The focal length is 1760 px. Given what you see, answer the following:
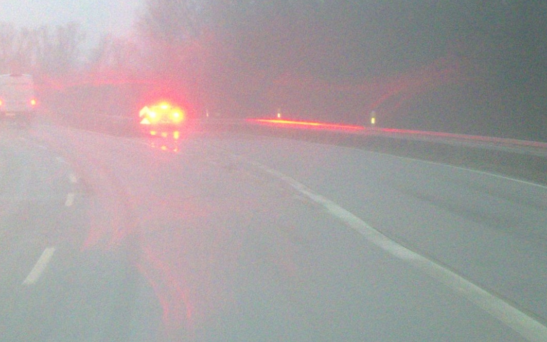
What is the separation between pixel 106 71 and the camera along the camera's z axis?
242 feet

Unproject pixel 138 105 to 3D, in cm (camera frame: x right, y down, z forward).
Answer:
(-566, -274, 7387)

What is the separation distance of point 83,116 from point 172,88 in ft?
12.8

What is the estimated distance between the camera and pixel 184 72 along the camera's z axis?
73.9 metres

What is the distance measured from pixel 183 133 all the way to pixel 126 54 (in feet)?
13.3

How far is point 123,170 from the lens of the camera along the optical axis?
73.9 m

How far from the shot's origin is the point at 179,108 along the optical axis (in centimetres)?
7403

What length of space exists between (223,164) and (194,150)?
1370 millimetres

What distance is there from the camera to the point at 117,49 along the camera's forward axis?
73.6 metres

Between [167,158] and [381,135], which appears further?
[167,158]

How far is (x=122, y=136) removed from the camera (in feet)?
242

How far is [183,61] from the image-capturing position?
73.9m

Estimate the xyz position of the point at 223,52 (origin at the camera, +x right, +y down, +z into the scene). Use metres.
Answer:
(-2.12, -4.95, 74.02)

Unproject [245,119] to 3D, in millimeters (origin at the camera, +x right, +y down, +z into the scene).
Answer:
(-1173, -2136, 74111)

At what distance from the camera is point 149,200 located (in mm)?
73909

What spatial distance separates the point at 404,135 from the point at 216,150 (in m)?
14.5

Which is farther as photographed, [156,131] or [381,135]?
[156,131]

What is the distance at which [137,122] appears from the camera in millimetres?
73955

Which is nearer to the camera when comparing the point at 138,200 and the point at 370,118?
the point at 370,118

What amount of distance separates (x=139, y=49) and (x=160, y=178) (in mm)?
5438

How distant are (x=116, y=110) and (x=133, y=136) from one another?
4.24ft
